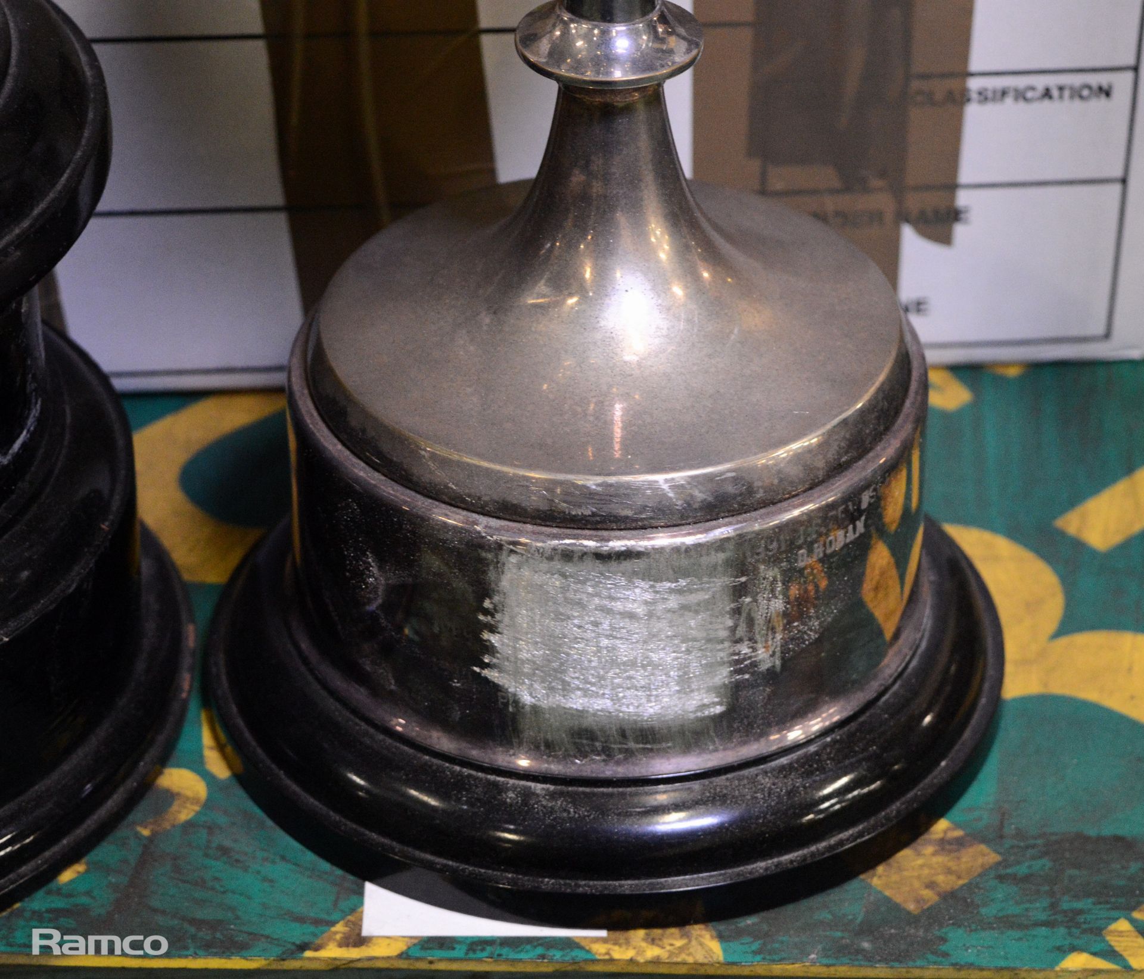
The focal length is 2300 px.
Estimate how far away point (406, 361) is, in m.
0.408
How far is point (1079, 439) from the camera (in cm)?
52.0
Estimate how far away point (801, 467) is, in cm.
39.1
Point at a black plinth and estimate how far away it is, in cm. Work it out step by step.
Position in the image: (596, 820)
Edges: (247, 763), (968, 757)
Apparent span = √((968 - 247)² + (763 - 757)²) = 721 px
Physical span ≈ 13.1 cm
Distance = focal length · physical span / apparent span = 2300 · 13.1 / 721 = 41.8 cm
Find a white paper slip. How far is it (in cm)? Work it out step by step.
Position in the image: (446, 917)
Edges: (366, 906), (606, 934)
Apparent span = √((606 - 366)² + (934 - 906)²) = 242 px
Physical span ≈ 4.4 cm
Distance = focal length · physical span / apparent span = 2300 · 4.4 / 242 = 41.8 cm
